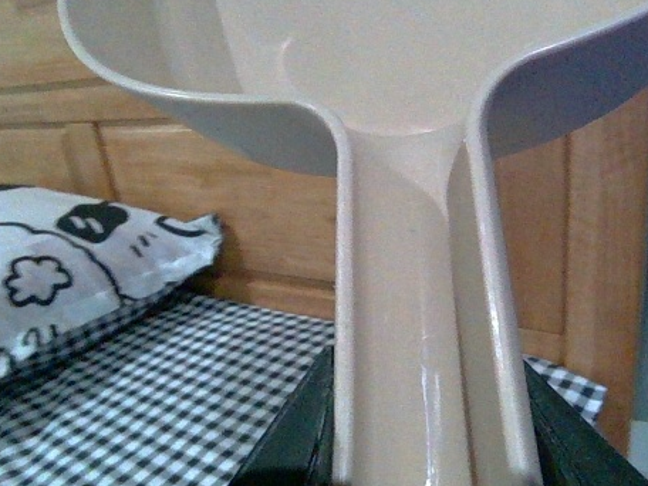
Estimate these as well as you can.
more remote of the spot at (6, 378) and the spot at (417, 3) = the spot at (6, 378)
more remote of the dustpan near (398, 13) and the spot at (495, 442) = the dustpan near (398, 13)
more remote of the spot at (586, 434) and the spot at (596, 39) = the spot at (596, 39)
